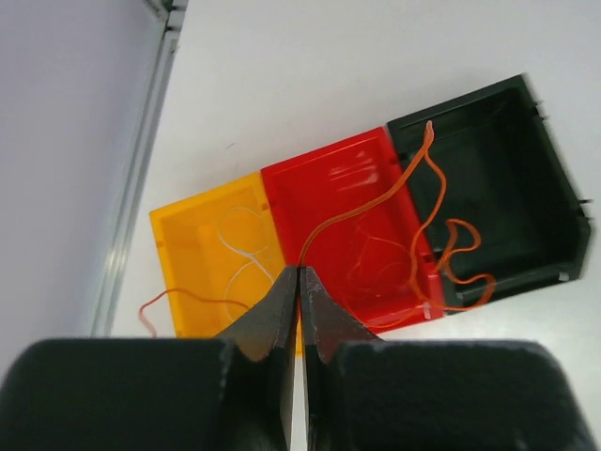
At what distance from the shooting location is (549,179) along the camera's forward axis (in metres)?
0.299

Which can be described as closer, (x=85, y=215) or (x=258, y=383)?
(x=258, y=383)

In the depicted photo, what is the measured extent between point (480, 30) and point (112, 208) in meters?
0.501

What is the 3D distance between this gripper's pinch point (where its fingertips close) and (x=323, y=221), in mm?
249

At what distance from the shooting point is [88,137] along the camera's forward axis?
1.496ft

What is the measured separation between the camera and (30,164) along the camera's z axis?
15.33 inches

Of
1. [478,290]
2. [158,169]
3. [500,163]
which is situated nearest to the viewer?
[478,290]

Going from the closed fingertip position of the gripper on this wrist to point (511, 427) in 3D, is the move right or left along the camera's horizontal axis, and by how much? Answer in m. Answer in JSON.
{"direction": "right", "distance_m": 0.018}

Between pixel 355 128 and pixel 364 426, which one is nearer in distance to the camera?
pixel 364 426

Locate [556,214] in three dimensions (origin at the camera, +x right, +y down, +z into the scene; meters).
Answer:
(0.214, -0.014, 0.307)

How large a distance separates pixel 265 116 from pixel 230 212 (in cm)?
12.4

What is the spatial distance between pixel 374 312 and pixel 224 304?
0.169m

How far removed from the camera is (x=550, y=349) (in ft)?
1.122

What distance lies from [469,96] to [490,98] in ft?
0.063

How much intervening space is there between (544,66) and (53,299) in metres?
0.612

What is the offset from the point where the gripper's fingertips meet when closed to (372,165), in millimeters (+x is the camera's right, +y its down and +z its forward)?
(69, -81, 211)

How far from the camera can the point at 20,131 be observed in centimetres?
37.3

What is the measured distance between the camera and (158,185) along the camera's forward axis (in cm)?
46.0

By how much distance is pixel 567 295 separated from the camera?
344mm

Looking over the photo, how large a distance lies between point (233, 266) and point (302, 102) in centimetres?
20.4

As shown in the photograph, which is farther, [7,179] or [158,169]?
[158,169]

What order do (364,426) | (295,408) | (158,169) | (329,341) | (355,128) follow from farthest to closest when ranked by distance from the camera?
(158,169) → (355,128) → (295,408) → (329,341) → (364,426)

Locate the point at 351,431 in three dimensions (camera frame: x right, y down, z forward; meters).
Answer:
(0.004, 0.016, 0.029)

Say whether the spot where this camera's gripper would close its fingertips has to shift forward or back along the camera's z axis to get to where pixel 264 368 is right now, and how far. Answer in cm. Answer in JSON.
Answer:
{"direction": "back", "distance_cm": 10.6}

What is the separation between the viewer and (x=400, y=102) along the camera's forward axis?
0.399 m

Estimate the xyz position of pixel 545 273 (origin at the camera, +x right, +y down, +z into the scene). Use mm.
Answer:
(208, 36, 314)

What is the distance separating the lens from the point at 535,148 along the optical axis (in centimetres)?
30.4
